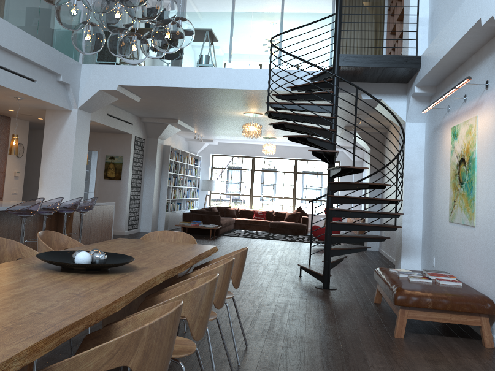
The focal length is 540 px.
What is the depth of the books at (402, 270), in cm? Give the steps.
Edge pixels: (389, 270), (411, 270)
Actual size ≈ 25.6 cm
Size in pixels = 411 − 389 = 22 px
Depth = focal length × actual size / size in pixels = 540 × 25.6 / 22 = 628.4 cm
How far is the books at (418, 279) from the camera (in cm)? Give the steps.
Edge pixels: (407, 278), (432, 280)
Actual size ≈ 26.6 cm
Size in pixels = √((432 − 407)² + (280 − 278)²) = 25 px
Depth = focal length × actual size / size in pixels = 540 × 26.6 / 25 = 574.6 cm
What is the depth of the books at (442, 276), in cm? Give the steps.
Edge pixels: (425, 275), (456, 277)
Actual size ≈ 34.4 cm
Size in pixels = √((456 − 425)² + (277 − 275)²) = 31 px
Depth = focal length × actual size / size in pixels = 540 × 34.4 / 31 = 599.2 cm
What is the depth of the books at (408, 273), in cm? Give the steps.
Edge pixels: (397, 274), (422, 273)
Actual size ≈ 27.3 cm
Size in pixels = √((422 − 397)² + (274 − 273)²) = 25 px
Depth = focal length × actual size / size in pixels = 540 × 27.3 / 25 = 589.7 cm
